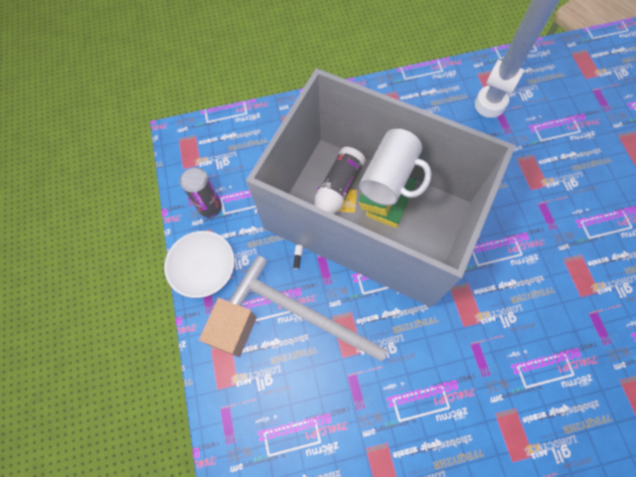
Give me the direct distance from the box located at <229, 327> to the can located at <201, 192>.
10.3in.
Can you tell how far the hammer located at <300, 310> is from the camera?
33.8in.
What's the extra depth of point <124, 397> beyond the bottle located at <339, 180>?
31.1in.
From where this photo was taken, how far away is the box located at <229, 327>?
31.6in.
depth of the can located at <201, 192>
33.4in.
